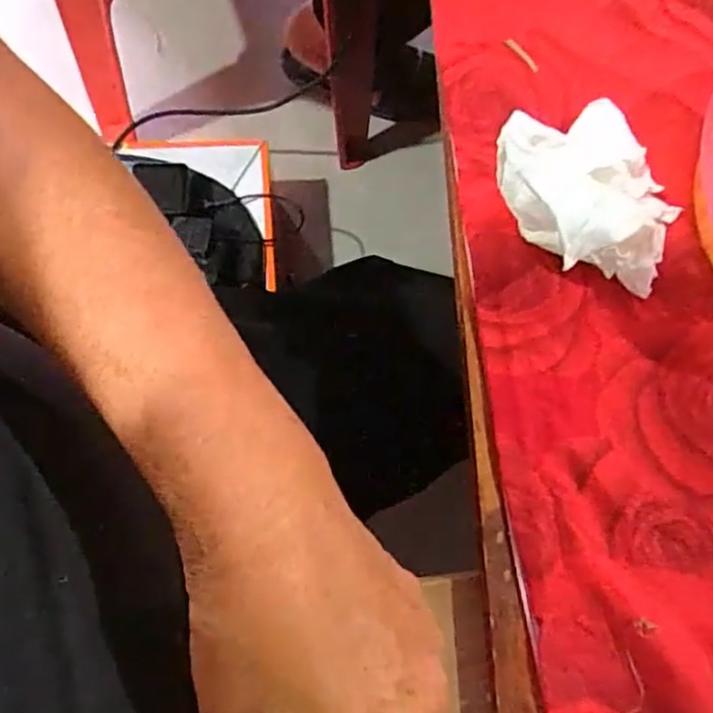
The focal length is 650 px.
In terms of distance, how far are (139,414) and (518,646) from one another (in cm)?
20.0

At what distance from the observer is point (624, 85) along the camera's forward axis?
33.8 cm

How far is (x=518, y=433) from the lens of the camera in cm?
30.5

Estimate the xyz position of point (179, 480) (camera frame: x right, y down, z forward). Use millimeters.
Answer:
(-49, 35, 182)

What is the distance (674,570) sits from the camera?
0.294 metres

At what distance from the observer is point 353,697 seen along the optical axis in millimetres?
191

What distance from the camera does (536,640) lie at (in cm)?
28.7

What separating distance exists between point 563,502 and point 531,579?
3.7 centimetres

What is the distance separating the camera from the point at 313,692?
187 millimetres

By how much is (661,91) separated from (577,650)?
27.5 cm

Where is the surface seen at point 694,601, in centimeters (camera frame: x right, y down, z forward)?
(15.1, 10.9, 29.2)

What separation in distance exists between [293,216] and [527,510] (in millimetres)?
495

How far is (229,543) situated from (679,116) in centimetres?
30.7

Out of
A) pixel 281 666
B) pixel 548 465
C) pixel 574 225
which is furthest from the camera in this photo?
pixel 548 465

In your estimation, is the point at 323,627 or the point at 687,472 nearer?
the point at 323,627

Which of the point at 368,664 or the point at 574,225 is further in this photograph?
the point at 574,225

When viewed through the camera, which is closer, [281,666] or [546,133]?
[281,666]

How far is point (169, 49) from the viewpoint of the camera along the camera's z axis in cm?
88.3

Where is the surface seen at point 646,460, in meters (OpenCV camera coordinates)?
(0.135, 0.049, 0.305)

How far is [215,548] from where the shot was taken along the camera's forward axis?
182 millimetres

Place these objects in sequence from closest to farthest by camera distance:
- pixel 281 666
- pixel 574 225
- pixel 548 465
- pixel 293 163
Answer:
1. pixel 281 666
2. pixel 574 225
3. pixel 548 465
4. pixel 293 163

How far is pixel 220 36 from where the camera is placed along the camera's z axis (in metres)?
0.848

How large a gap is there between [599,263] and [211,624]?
23.2 cm
